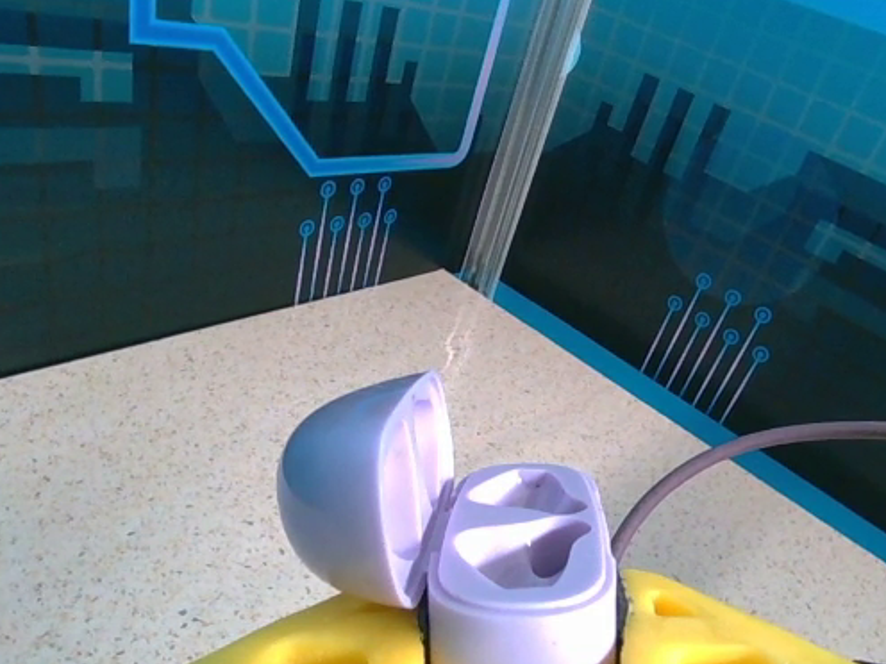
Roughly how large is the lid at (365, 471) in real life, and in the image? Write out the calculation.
True size ~ 2.5 cm
Edge pixels: (365, 390), (365, 598)
Size in pixels = 598 - 390 = 208 px
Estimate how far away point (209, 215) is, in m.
0.585
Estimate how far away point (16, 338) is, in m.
0.513
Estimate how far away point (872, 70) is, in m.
0.615
